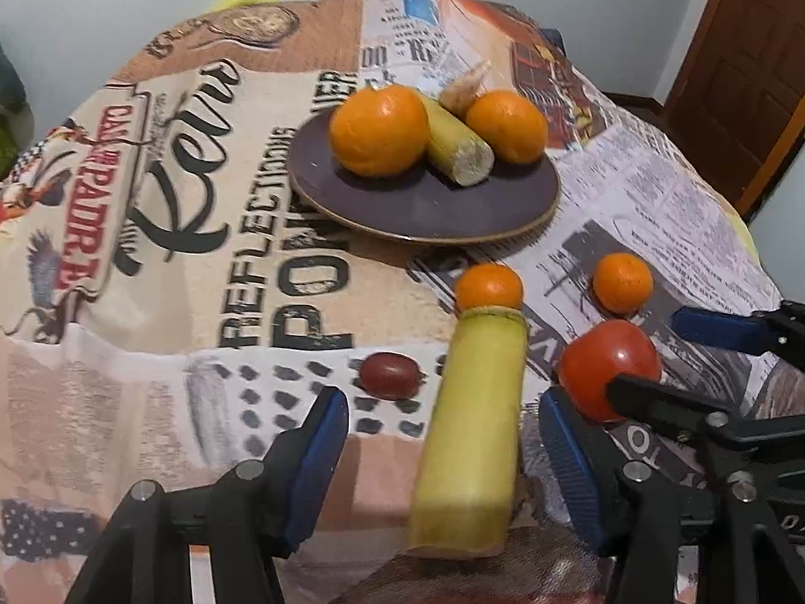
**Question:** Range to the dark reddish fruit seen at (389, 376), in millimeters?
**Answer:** 164 mm

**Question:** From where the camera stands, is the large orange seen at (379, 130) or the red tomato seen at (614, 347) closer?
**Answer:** the red tomato

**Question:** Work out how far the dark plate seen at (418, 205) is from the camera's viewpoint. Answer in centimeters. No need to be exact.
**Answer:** 24 cm

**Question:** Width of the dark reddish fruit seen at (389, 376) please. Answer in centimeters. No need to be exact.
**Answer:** 3 cm

